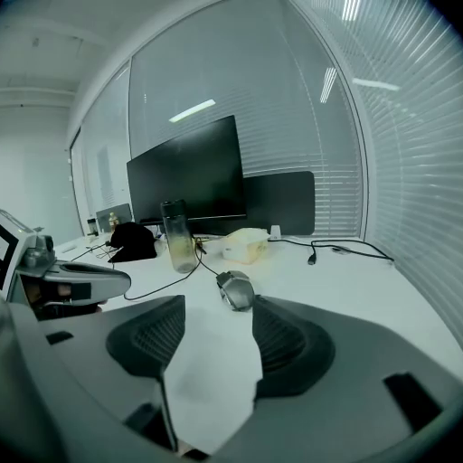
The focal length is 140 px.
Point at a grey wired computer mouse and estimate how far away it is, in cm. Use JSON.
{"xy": [237, 290], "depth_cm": 22.8}
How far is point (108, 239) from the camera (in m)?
0.875
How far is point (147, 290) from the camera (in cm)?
30.6
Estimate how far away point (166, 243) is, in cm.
61.2
